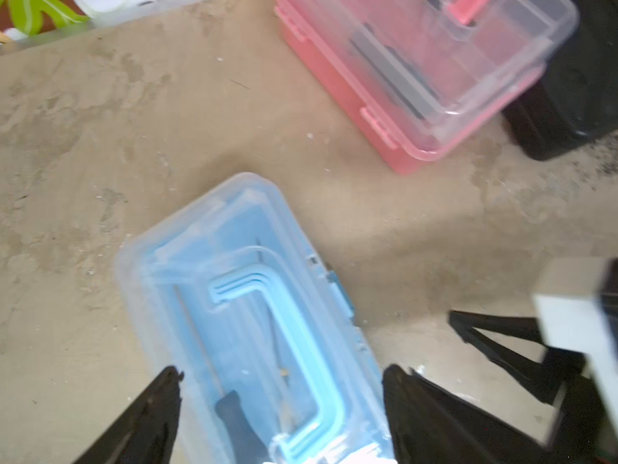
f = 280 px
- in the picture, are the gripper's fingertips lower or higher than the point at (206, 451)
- The gripper's fingertips are higher in the picture.
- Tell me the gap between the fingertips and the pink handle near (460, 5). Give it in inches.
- My estimate: 12.4 inches.
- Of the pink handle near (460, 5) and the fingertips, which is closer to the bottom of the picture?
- The fingertips are nearer the bottom of the picture than the pink handle near (460, 5).
